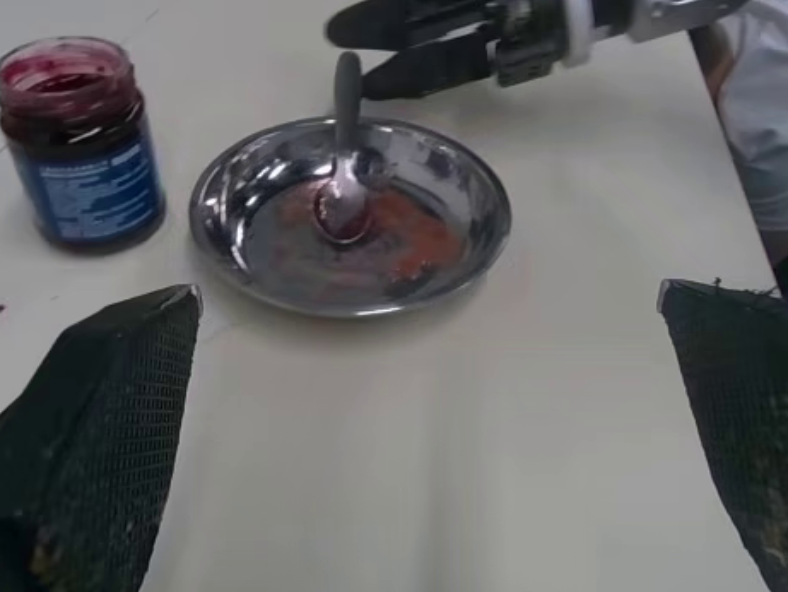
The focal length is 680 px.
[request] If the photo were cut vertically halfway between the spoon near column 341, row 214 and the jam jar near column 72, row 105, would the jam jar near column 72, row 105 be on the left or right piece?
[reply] Left.
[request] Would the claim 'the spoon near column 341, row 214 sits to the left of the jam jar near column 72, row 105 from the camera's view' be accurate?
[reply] No.
